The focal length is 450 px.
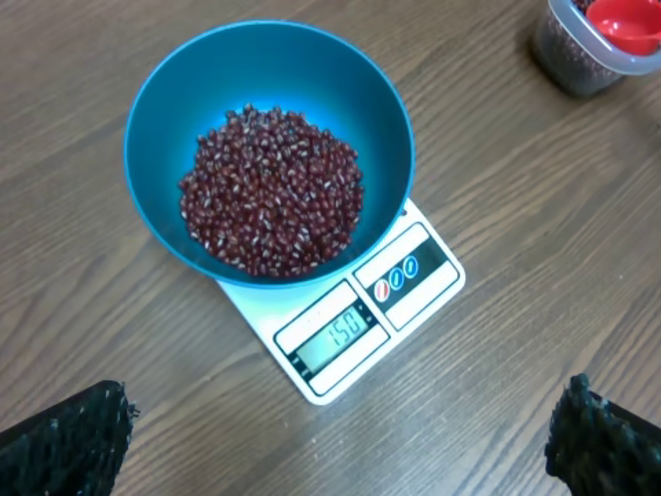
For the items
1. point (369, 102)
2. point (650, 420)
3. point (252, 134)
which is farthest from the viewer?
point (650, 420)

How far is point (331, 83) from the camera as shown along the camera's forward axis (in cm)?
30.9

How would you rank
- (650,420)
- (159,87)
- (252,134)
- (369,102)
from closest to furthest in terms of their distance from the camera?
(159,87) → (369,102) → (252,134) → (650,420)

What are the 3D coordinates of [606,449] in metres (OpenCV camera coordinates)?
(0.049, 0.036, 0.077)

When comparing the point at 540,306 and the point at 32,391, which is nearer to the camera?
the point at 32,391

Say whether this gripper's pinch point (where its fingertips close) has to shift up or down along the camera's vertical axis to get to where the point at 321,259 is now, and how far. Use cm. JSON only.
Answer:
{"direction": "up", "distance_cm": 2.6}

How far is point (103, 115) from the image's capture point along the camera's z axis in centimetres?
36.7

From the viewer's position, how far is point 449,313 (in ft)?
1.150

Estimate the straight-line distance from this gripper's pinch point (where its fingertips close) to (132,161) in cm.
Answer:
21.4

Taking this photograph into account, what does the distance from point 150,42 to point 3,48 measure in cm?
11.6

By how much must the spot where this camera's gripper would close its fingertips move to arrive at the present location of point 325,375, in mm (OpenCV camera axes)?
(-6, 56, 221)

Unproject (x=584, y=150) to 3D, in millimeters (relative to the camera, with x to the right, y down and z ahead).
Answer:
(231, -88, 395)

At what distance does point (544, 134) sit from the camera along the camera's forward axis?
395 millimetres

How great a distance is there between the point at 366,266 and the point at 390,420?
11.5 centimetres

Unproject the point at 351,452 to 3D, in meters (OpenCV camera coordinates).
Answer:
(0.015, 0.147, 0.320)

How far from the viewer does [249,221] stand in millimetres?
291

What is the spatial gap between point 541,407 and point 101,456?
337 mm

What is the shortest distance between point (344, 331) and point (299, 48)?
7.68 inches

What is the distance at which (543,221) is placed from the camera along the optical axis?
375 mm

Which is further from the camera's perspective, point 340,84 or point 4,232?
point 4,232

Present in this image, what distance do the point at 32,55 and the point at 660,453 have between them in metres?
0.468

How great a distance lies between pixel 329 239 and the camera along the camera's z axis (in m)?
0.297

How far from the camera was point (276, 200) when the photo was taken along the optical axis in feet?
0.981

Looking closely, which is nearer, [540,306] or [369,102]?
[369,102]

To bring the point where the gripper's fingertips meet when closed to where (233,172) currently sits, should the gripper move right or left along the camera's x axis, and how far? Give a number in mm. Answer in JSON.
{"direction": "left", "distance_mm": 68}

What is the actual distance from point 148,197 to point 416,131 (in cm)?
23.0

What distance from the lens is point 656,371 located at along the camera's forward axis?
353mm
